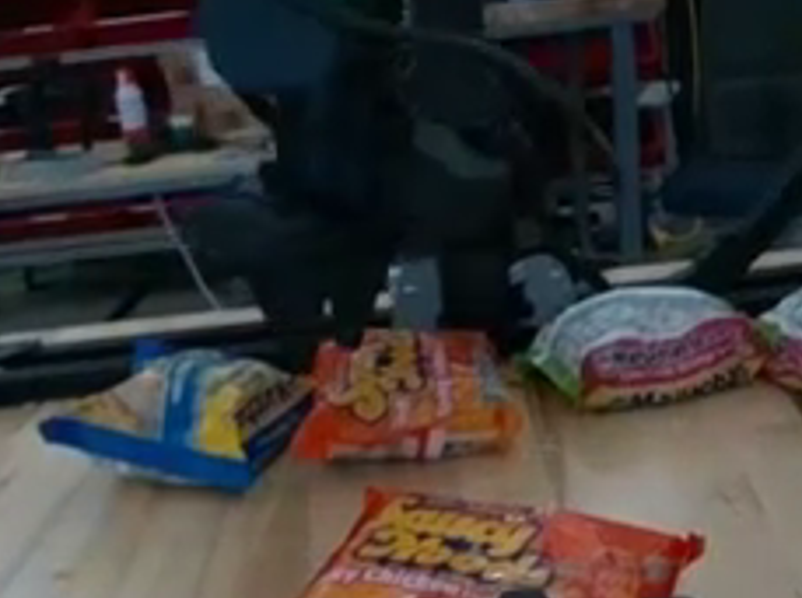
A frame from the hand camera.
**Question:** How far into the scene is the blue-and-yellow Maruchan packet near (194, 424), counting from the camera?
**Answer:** 59.3 centimetres

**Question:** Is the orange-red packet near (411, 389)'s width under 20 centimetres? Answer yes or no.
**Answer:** yes

